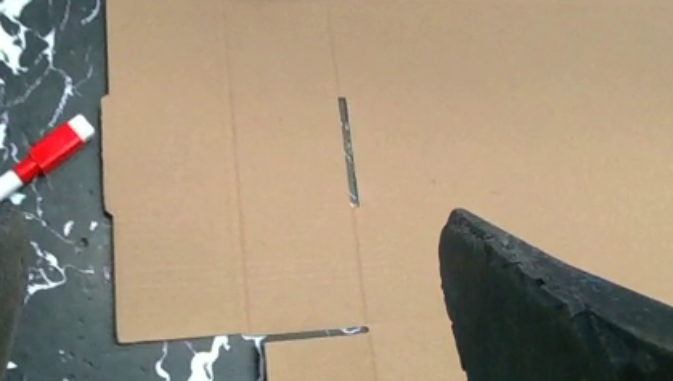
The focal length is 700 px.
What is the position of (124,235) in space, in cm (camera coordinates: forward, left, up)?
(32.1, 10.0, -2.1)

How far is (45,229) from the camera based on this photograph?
0.310 m

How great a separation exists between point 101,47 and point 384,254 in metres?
0.179

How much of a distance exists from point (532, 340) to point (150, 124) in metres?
0.264

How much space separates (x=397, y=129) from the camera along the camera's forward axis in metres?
0.384

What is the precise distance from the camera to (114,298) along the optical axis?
315 millimetres

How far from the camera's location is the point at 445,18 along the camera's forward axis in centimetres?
41.0

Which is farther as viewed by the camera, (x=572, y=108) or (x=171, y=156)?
(x=572, y=108)

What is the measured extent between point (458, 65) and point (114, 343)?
0.791 ft

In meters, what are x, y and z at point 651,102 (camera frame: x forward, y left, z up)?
(0.449, -0.191, 0.055)

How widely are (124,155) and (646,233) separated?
0.975ft

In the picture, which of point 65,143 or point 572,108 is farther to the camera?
point 572,108

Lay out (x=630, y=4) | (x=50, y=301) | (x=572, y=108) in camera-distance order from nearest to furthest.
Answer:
(x=50, y=301) < (x=572, y=108) < (x=630, y=4)

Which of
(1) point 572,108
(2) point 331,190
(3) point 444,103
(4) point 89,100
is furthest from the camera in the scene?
(1) point 572,108

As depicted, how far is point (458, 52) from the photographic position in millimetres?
409

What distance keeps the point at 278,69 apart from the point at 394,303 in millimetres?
134

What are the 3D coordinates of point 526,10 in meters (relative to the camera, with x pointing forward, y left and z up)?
(0.432, -0.114, 0.110)

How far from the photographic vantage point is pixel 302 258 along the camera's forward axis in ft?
1.148

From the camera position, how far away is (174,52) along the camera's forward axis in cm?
34.9

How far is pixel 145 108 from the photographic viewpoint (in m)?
0.337

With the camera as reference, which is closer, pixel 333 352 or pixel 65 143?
pixel 65 143

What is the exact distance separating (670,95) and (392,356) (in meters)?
0.248

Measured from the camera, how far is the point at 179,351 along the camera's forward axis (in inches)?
12.62
